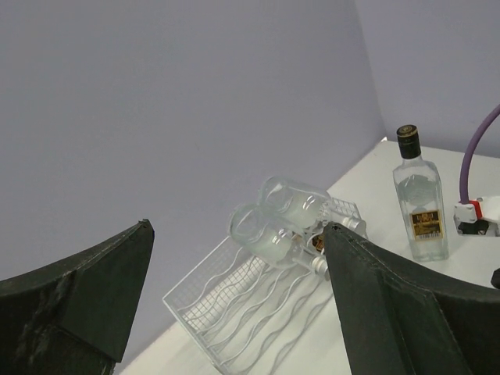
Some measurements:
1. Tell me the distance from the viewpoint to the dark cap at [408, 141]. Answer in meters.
~0.459m
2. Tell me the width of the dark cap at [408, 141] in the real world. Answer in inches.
~1.1in
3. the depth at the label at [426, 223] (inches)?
~20.6in
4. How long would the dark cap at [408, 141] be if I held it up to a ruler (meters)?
~0.053m
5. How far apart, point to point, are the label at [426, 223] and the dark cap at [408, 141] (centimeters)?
~15.8cm
